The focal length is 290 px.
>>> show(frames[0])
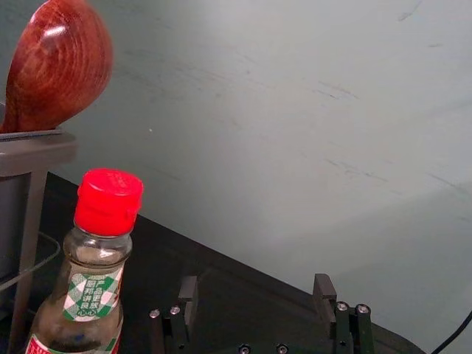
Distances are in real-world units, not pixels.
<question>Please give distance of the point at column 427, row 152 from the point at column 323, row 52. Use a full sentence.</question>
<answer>The straight-line distance between the point at column 427, row 152 and the point at column 323, row 52 is 11.9 in.</answer>
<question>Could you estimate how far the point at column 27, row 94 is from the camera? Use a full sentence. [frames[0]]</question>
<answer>The range from the camera to the point at column 27, row 94 is 5.4 in.</answer>
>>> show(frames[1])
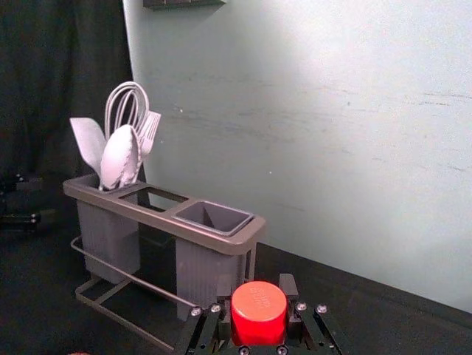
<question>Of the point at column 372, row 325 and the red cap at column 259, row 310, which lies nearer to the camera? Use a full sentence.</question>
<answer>Depth-wise, of the point at column 372, row 325 and the red cap at column 259, row 310, the nearer is the red cap at column 259, row 310.</answer>
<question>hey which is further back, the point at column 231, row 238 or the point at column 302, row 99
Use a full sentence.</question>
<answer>Between the point at column 302, row 99 and the point at column 231, row 238, the one that lies farther from the camera is the point at column 302, row 99.</answer>
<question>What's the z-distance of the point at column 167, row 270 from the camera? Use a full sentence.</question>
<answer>The estimated depth of the point at column 167, row 270 from the camera is 17.8 in.</answer>
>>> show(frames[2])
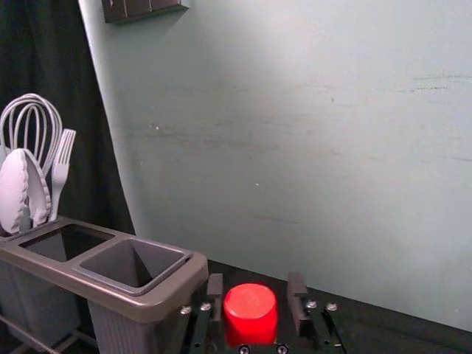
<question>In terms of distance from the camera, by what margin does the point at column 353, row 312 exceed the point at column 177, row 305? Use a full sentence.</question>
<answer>The distance from the camera to the point at column 353, row 312 exceeds that to the point at column 177, row 305 by 7.6 in.</answer>
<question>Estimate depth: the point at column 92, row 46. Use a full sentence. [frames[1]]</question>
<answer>The distance from the camera to the point at column 92, row 46 is 34.2 in.</answer>
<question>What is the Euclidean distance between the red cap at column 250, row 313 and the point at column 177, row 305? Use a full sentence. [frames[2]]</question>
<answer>As the crow flies, the red cap at column 250, row 313 to the point at column 177, row 305 is 2.1 in.</answer>
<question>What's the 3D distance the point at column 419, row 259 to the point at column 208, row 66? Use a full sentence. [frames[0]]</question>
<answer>The direct distance between the point at column 419, row 259 and the point at column 208, row 66 works out to 25.8 in.</answer>
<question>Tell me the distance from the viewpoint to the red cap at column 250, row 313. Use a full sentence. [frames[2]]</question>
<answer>Looking through the camera, the red cap at column 250, row 313 is about 5.4 in away.</answer>
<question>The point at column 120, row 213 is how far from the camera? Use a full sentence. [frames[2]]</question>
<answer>Along the camera's viewing axis, the point at column 120, row 213 is 35.6 in out.</answer>
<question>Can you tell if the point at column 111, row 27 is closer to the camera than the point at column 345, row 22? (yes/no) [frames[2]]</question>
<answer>no</answer>
